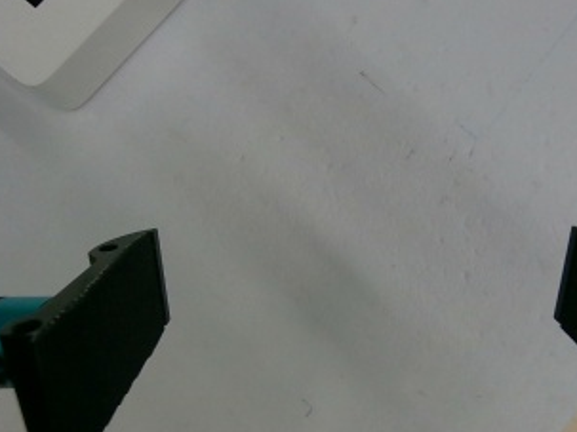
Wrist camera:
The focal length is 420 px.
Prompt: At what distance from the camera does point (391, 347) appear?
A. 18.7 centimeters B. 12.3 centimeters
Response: A

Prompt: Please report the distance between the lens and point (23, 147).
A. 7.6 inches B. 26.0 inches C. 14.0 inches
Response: A

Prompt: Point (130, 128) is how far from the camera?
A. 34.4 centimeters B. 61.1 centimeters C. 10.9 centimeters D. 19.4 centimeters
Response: D

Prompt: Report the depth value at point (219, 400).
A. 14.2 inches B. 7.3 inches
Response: B

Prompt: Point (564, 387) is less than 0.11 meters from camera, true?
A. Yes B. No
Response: B

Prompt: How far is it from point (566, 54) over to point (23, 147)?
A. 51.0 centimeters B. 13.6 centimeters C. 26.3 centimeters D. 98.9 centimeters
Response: C

